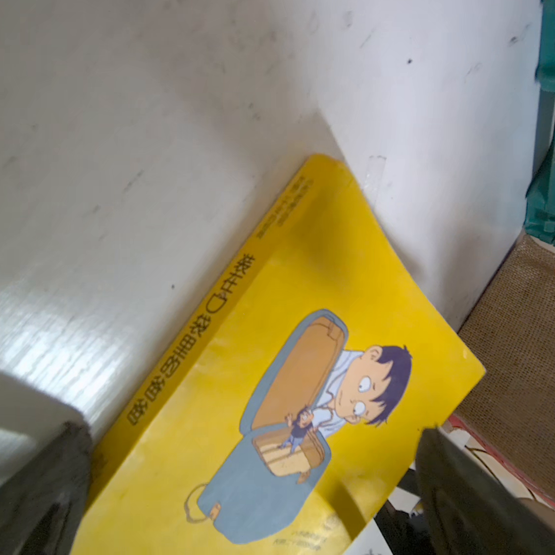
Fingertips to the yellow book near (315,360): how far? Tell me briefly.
Measured at the fingertips, my distance to the yellow book near (315,360) is 4.2 cm.
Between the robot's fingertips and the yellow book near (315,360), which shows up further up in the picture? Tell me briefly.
In the picture, the yellow book near (315,360) appears further up.
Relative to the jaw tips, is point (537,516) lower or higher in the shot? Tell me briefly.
Point (537,516) is lower in the shot.
